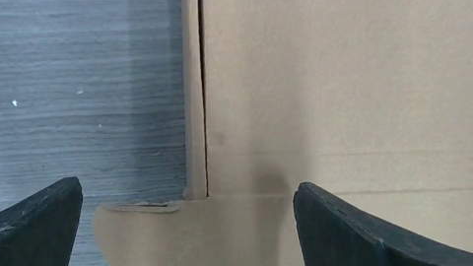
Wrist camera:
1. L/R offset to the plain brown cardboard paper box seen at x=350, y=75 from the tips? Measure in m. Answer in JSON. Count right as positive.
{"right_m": 0.071}
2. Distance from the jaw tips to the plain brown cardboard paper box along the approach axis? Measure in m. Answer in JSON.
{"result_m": 0.045}
